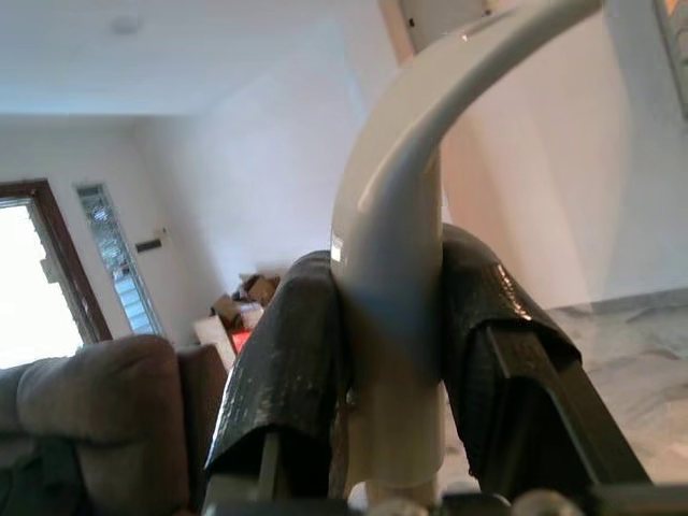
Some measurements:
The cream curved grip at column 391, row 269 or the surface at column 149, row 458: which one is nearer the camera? cream curved grip at column 391, row 269
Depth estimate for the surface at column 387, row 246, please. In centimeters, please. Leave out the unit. 7.0
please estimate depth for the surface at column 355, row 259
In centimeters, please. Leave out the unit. 7.3
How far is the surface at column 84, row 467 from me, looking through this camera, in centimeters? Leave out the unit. 91.7
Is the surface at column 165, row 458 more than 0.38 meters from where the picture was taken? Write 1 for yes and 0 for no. 1
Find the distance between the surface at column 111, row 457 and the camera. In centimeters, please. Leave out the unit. 89.5
